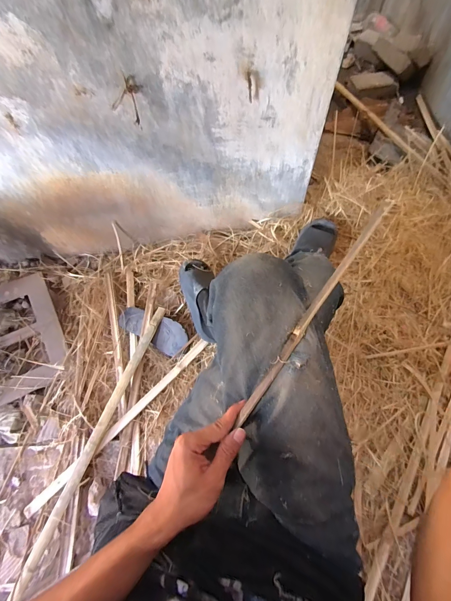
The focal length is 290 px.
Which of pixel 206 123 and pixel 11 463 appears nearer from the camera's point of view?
pixel 206 123

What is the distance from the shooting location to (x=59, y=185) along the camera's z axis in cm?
79.2

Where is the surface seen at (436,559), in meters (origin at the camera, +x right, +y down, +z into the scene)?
(0.222, 0.272, 0.307)

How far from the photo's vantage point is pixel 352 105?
1276mm

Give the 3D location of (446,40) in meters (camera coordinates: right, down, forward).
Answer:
(0.879, -1.034, 1.165)

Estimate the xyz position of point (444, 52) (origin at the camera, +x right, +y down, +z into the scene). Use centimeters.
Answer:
(87.7, -99.4, 117.3)

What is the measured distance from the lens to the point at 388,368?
0.833 m

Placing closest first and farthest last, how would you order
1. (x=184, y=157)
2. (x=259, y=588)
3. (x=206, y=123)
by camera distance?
(x=259, y=588), (x=206, y=123), (x=184, y=157)

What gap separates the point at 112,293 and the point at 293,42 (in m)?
0.818

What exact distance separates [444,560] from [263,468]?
201 mm

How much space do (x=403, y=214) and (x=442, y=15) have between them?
94.6cm

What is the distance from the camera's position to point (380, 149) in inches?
43.73

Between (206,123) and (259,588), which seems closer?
(259,588)

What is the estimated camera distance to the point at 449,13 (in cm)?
113.9

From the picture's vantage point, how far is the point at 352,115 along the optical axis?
1.282 m

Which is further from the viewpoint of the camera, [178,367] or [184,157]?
[178,367]

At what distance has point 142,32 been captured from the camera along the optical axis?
0.514 m

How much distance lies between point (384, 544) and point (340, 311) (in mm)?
583

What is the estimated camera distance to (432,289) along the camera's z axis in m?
0.862

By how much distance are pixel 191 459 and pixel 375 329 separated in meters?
0.736

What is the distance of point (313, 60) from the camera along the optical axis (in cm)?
57.3

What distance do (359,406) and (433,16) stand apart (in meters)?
1.606

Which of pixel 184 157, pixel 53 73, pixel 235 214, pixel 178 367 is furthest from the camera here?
pixel 235 214
